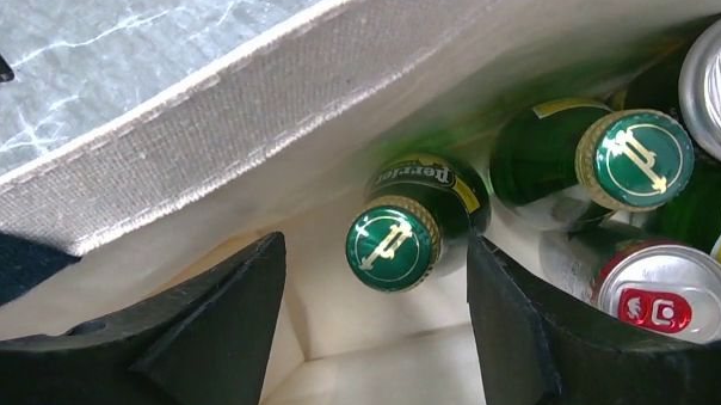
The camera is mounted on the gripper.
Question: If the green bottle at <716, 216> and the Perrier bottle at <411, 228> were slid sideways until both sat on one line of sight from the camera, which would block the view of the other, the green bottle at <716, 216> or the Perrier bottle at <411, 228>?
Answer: the Perrier bottle

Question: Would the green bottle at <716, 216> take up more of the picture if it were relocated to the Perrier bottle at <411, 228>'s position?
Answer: yes

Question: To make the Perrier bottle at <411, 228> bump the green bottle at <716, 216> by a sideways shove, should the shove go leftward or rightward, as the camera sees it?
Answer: rightward

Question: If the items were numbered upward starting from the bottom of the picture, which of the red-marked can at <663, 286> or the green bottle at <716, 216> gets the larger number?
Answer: the green bottle

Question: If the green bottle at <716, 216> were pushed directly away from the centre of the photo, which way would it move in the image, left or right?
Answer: right

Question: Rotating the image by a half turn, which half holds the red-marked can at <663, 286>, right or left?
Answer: left

